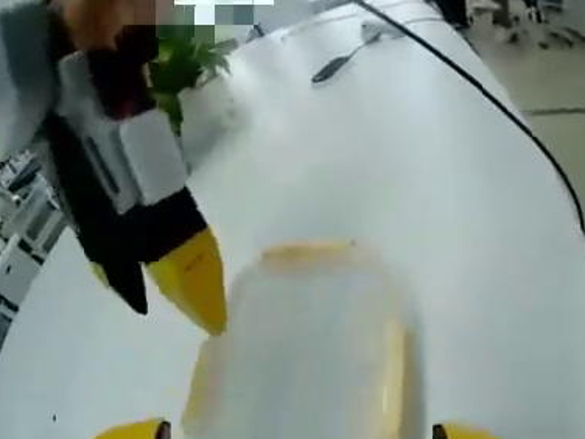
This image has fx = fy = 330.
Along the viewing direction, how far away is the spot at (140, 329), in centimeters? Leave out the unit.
34.5
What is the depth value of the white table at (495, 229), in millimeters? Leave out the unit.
228
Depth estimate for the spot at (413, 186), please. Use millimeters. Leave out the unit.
303
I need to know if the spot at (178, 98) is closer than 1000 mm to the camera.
Yes.
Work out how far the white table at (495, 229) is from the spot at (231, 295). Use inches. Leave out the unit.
9.8
